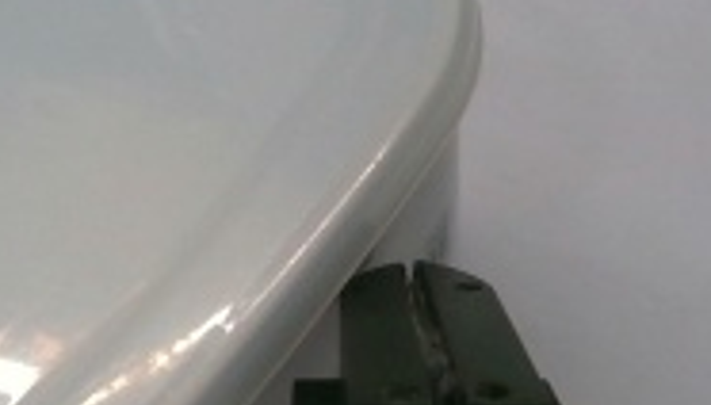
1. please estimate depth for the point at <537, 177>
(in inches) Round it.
about 7 in
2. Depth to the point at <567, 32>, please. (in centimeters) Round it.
about 18 cm
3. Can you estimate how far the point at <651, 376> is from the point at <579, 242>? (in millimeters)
about 28 mm
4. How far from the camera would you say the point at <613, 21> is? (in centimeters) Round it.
about 18 cm
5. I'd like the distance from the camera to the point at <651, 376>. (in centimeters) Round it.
about 14 cm
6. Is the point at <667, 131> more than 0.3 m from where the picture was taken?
no
